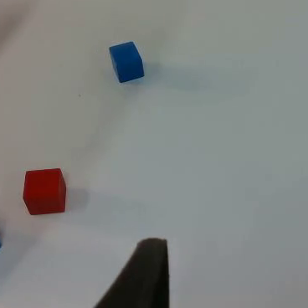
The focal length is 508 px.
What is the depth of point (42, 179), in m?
0.43
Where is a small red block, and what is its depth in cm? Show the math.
Pixel: (44, 191)
Edge pixels: (42, 170), (46, 213)
Span in the image = √((46 − 42)² + (213 − 170)²) = 43 px
Real span ≈ 3.8 cm
Distance = focal length × real span ÷ span in the image = 508 × 3.8 ÷ 43 = 44.9 cm
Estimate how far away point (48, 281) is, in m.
0.41
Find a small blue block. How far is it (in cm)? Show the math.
Pixel: (125, 61)
Edge pixels: (122, 43), (132, 80)
Span in the image = √((132 − 122)² + (80 − 43)²) = 38 px
Real span ≈ 4.1 cm
Distance = focal length × real span ÷ span in the image = 508 × 4.1 ÷ 38 = 54.8 cm
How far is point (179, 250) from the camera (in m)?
0.42
